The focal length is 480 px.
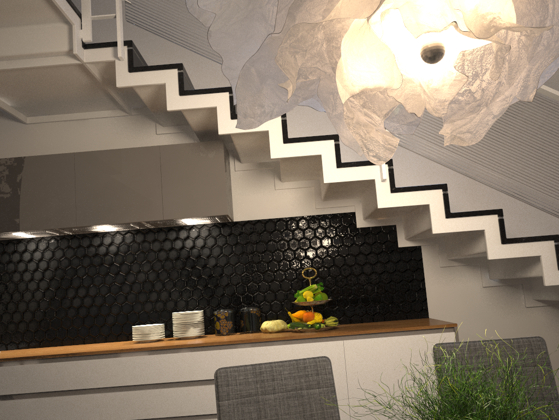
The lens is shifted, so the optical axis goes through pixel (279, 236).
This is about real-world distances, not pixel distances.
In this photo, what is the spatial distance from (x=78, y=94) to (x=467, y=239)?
286 centimetres

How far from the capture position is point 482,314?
11.7 feet

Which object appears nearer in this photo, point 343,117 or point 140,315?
point 343,117

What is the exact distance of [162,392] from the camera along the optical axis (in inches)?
116

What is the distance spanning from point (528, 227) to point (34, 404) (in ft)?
11.8

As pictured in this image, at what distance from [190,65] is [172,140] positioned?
0.62m

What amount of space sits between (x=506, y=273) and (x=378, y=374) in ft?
3.79

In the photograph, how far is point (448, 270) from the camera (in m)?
3.60

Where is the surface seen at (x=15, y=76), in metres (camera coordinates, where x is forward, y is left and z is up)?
(3.11, 1.70, 1.03)

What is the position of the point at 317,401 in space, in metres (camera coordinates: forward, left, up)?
(1.72, -0.14, -0.59)

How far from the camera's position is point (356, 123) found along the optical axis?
3.96ft

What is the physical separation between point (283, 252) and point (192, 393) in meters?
1.21

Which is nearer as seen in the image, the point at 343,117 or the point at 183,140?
the point at 343,117

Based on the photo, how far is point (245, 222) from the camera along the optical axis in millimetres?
3649

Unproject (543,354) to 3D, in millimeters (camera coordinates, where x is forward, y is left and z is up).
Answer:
(1835, -1004, -447)

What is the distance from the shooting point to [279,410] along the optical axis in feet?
5.53

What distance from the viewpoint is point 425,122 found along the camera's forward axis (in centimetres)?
275

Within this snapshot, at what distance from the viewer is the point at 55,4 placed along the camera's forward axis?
2589mm

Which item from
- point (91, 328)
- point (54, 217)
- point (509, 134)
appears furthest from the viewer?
point (91, 328)

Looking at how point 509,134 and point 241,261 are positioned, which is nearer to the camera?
point 509,134

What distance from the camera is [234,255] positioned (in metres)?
3.62

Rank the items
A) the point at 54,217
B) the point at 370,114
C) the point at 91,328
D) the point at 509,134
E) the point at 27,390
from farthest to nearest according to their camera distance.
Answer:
the point at 91,328 → the point at 54,217 → the point at 27,390 → the point at 509,134 → the point at 370,114

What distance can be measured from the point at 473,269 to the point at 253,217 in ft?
5.52
